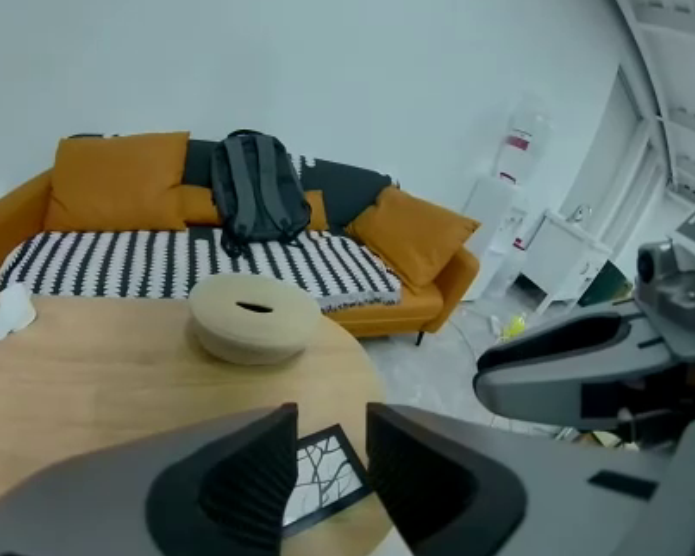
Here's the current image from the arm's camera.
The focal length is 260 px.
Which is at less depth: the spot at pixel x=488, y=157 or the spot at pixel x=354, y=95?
spot at pixel x=354, y=95
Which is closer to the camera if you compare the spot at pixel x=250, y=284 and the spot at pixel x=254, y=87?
spot at pixel x=250, y=284
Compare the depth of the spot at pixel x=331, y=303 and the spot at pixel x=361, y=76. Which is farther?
spot at pixel x=361, y=76
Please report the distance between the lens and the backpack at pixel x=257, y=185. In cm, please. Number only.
89.2
